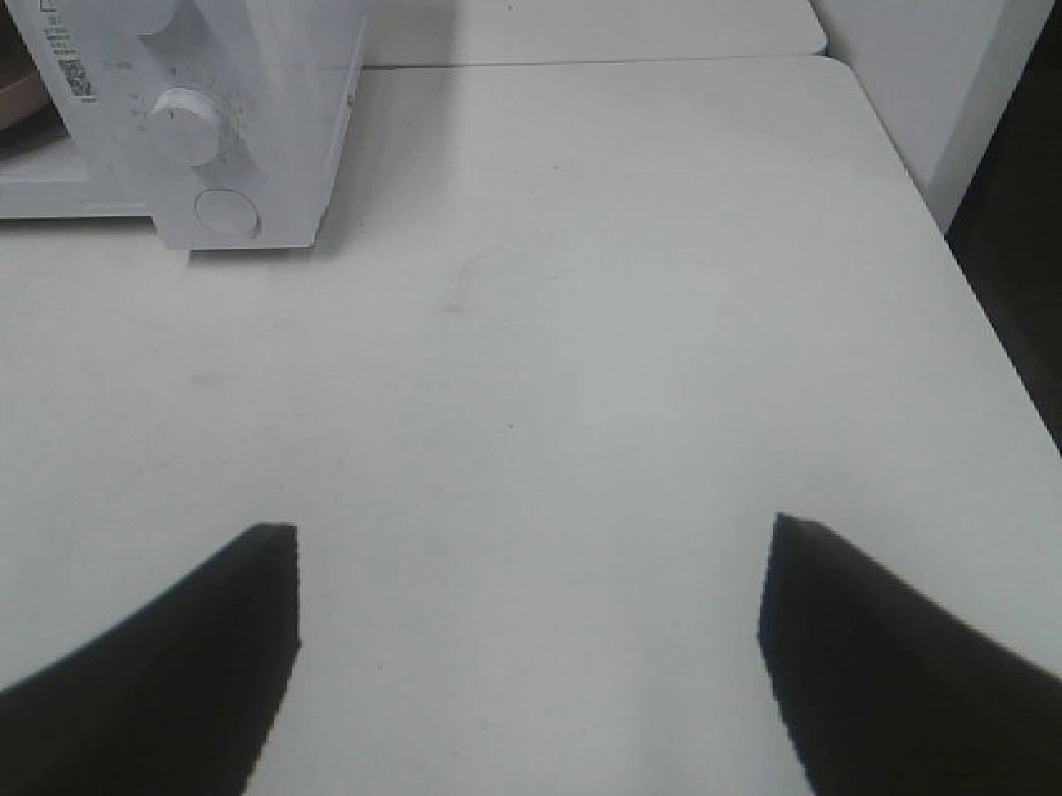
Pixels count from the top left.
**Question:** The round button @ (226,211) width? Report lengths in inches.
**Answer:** 1.4 inches

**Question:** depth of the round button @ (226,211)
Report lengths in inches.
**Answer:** 19.6 inches

